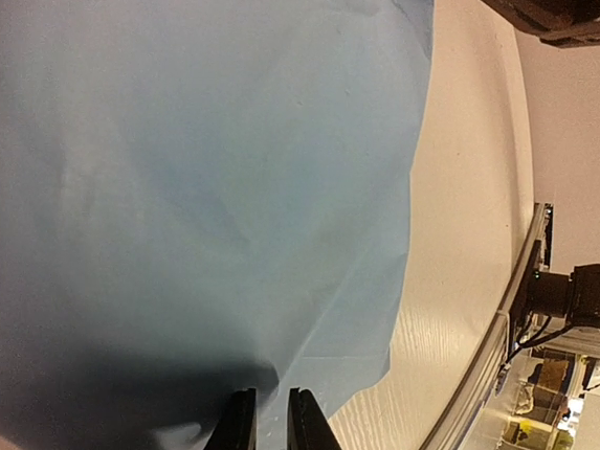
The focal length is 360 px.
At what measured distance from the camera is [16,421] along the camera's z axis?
0.198 ft

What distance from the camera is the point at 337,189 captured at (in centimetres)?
13.4

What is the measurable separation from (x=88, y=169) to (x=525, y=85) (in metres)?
0.611

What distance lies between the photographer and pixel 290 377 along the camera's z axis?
12.8 cm

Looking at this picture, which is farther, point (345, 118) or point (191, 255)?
point (345, 118)

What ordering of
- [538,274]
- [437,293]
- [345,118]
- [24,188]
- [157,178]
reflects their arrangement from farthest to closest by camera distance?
[538,274]
[437,293]
[345,118]
[157,178]
[24,188]

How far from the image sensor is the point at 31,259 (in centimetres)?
6.3

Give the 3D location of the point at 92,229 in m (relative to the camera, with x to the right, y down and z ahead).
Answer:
(-0.048, 0.001, 0.073)

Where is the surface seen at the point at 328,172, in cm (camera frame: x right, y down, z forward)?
(1.0, -1.9, 13.0)

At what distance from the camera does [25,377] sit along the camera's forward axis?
6.2cm

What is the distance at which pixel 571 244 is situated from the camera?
535 millimetres

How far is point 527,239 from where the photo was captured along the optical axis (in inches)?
18.95

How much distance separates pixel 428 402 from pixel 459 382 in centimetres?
7.8

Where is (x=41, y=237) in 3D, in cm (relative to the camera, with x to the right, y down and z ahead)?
(-5.7, 0.3, 6.5)

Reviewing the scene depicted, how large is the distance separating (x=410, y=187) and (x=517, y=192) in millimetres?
321

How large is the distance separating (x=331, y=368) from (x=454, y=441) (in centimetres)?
25.7

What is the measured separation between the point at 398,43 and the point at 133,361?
0.592 feet

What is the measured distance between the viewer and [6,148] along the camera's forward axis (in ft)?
0.187

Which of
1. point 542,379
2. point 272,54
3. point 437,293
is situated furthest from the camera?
point 542,379

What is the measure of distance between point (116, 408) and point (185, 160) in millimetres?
71

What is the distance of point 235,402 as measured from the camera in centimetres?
8.3

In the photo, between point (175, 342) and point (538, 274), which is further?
point (538, 274)
